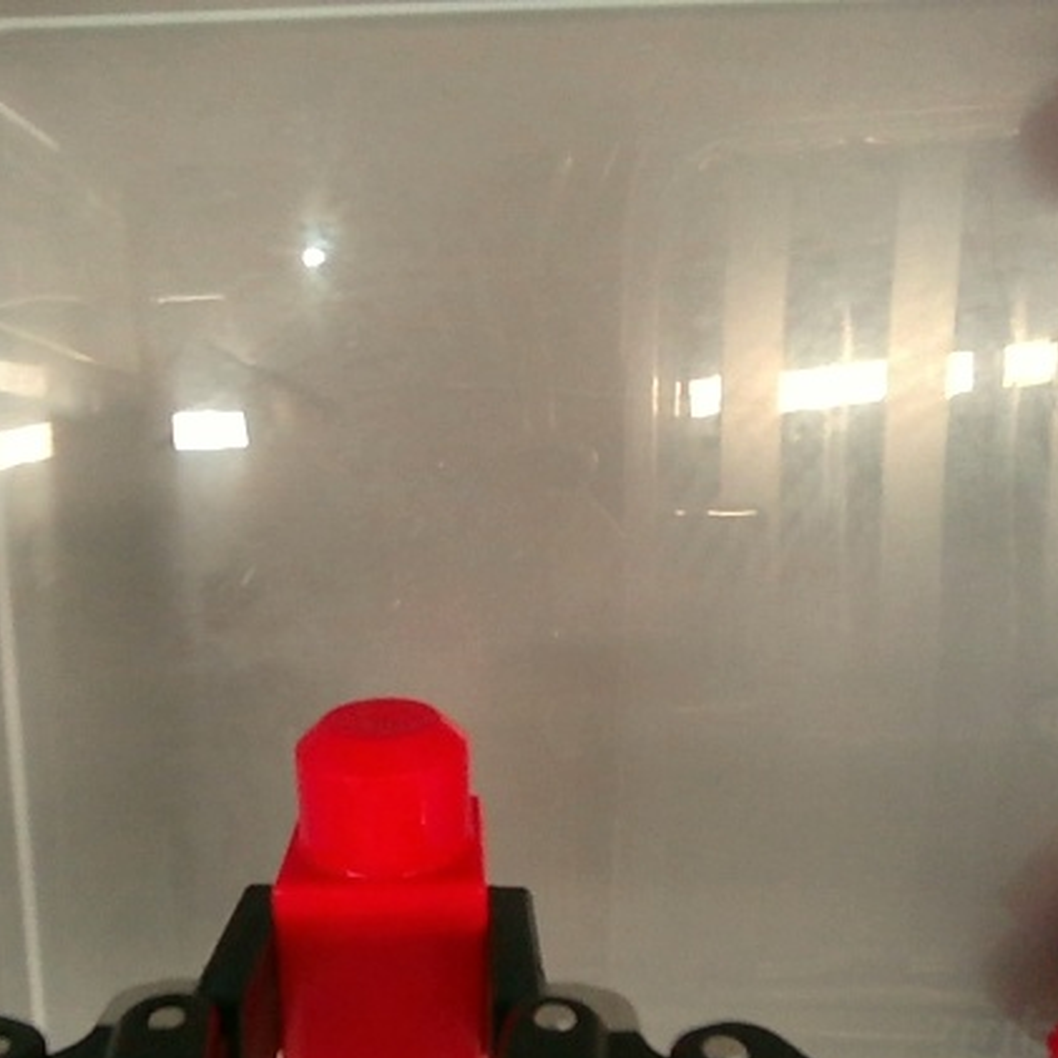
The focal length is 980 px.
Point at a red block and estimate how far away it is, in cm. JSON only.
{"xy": [383, 946], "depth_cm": 13.9}
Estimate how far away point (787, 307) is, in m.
0.205
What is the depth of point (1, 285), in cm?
21.5
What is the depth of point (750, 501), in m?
0.212
